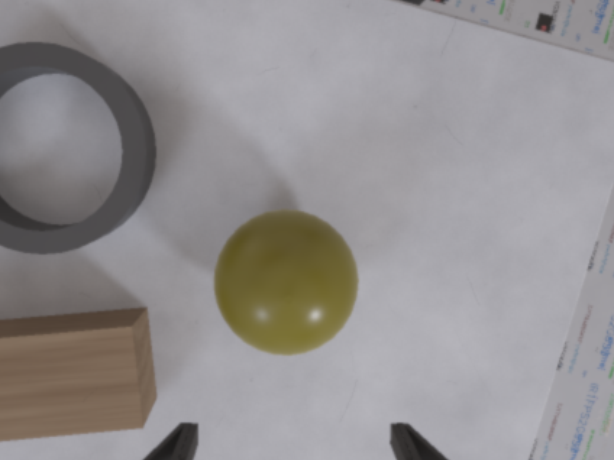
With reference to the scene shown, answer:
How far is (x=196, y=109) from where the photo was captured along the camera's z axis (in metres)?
0.28

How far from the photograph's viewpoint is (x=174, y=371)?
297mm

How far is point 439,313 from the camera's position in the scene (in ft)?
0.99

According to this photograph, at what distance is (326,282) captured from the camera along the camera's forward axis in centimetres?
23.2

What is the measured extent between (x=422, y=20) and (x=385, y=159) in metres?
0.07

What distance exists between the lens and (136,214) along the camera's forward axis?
0.933ft

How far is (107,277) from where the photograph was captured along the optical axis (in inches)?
11.34

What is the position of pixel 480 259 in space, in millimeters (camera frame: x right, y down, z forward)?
(91, 15, 300)

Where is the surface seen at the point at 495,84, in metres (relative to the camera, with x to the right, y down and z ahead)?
(0.097, -0.075, 0.288)

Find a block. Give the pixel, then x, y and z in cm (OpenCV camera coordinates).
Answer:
[23,378], at (-13.1, 6.9, 25.8)

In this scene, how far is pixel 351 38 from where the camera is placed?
27.9 centimetres

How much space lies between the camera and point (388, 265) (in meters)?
0.30

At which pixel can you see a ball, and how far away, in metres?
(286, 282), 0.227 metres

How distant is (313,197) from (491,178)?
93mm
